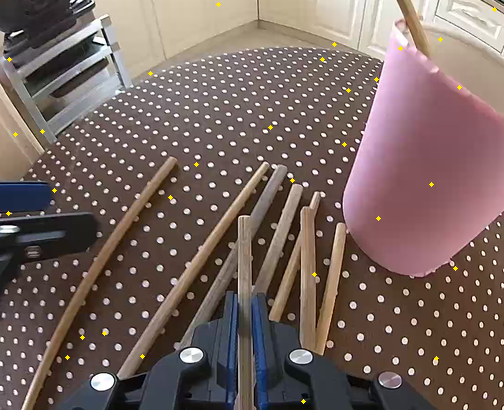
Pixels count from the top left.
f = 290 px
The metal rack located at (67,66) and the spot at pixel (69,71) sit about 3.0 cm from each other.
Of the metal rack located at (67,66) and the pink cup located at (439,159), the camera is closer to the pink cup.
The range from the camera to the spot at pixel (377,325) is 12.4 cm.
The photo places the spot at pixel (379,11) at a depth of 122.5 cm.
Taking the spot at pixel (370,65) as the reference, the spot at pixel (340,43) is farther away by 131.5 cm.
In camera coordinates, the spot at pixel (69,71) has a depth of 55.7 cm.
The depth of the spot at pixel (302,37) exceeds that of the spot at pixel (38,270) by 156.6 cm.
